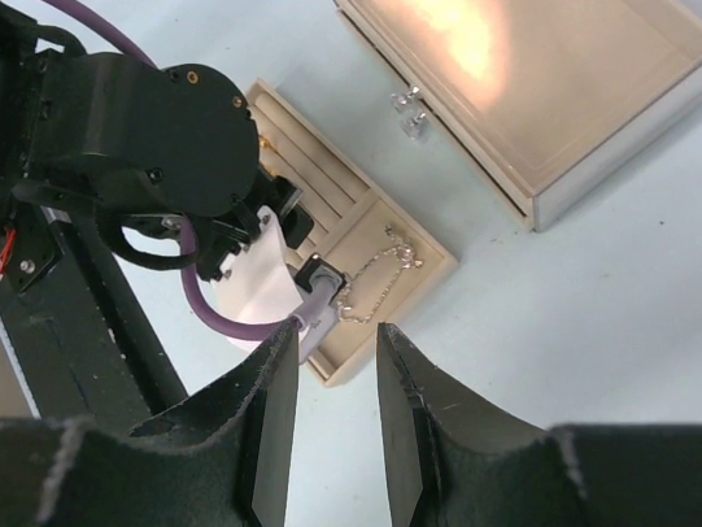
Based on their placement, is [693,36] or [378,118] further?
[378,118]

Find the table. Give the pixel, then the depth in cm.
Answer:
(543, 317), 34.9 cm

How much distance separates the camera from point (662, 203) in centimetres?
33.3

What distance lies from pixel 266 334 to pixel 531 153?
0.205 m

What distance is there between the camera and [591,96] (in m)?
0.319

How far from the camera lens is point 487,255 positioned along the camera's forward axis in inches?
14.51

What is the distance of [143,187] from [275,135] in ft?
0.830

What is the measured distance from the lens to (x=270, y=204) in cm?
28.1

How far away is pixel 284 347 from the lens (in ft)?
0.395

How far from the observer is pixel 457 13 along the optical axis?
0.356 meters

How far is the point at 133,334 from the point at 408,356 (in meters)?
0.436

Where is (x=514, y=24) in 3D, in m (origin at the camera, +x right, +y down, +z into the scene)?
(0.109, -0.160, 0.342)

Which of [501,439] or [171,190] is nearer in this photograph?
[501,439]

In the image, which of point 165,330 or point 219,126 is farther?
point 165,330

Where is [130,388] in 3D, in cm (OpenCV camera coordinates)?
(-20.5, 11.6, 46.1)

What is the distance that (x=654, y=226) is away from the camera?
333mm

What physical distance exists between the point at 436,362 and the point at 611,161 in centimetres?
17.5

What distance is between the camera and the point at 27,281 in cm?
52.2
